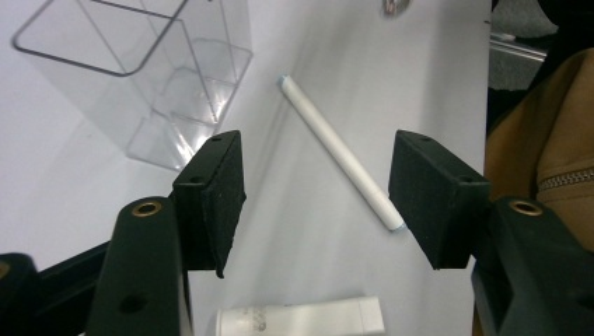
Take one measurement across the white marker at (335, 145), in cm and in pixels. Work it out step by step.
Physical size ≈ 14.6 cm
Opposite edges: (282, 76), (400, 229)
Size in the image = √((400 - 282)² + (229 - 76)²) = 193 px
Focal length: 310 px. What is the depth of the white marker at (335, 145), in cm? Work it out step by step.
Distance = focal length × physical size / size in the image = 310 × 14.6 / 193 = 23.5 cm
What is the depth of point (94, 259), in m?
0.071
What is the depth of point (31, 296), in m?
0.061
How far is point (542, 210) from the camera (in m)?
0.073
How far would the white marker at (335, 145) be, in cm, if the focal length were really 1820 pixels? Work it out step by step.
Distance = focal length × physical size / size in the image = 1820 × 14.6 / 193 = 137.7 cm
